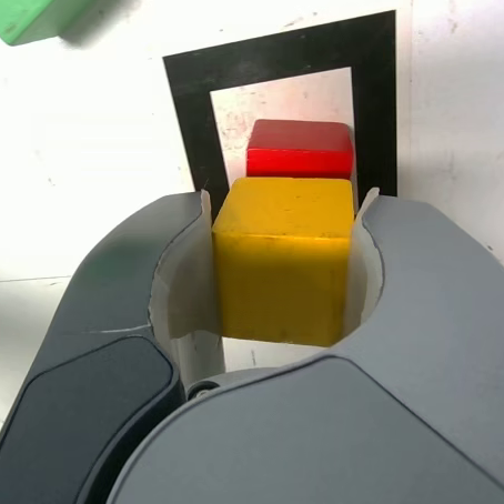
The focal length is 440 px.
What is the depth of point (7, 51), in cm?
20.1
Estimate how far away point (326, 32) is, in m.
0.177
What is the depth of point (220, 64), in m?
0.190
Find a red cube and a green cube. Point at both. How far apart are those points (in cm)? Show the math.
Red cube: at (298, 149), depth ≈ 16.4 cm
Green cube: at (27, 4), depth ≈ 15.1 cm
Gap in the image plane ≈ 10.9 cm
Depth gap = 16.4 − 15.1 = 1.3 cm
Distance = √(gap in the image plane² + depth gap²) = √(10.9² + 1.3²) = 11.0 cm
